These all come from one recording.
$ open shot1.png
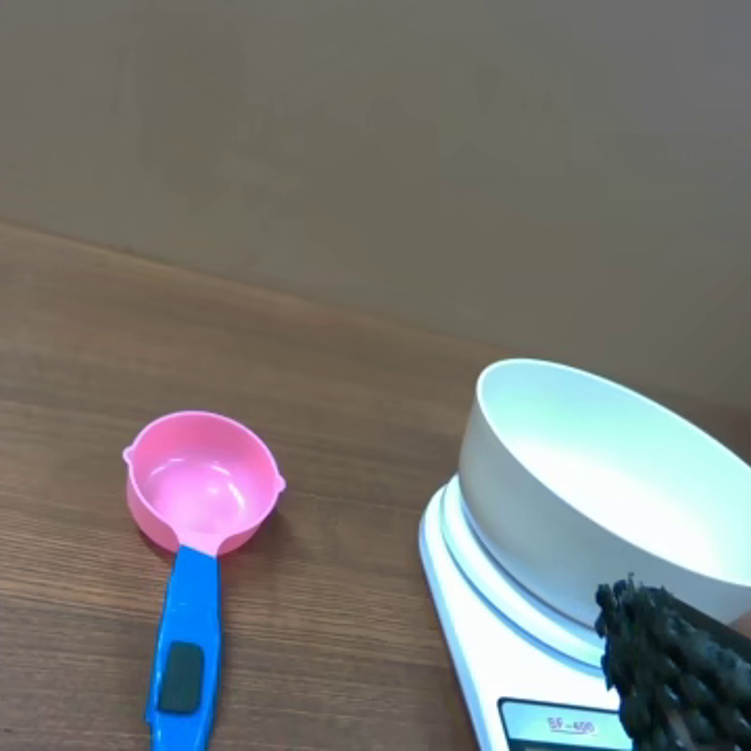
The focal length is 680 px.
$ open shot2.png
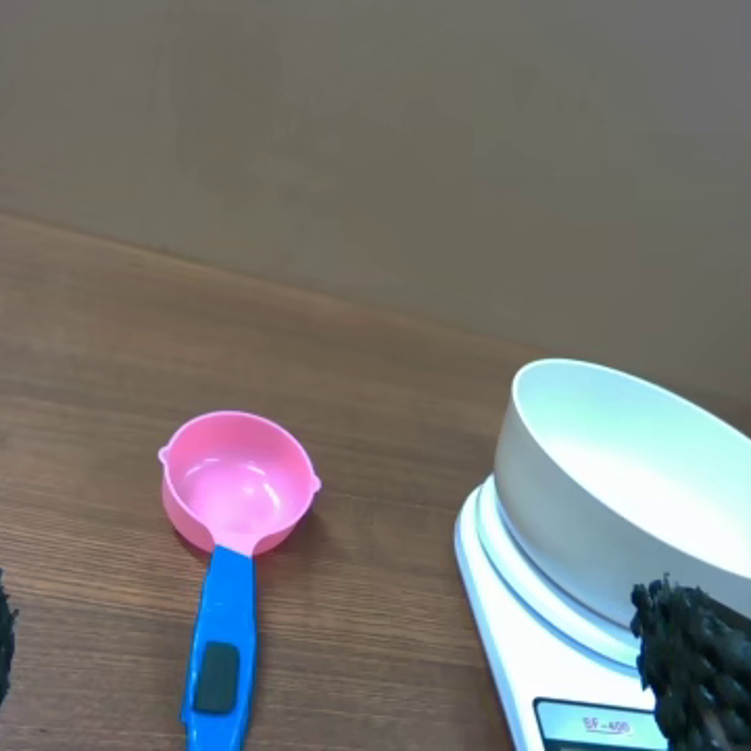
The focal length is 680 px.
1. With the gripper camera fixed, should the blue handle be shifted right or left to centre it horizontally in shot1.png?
right
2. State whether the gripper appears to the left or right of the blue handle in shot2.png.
right
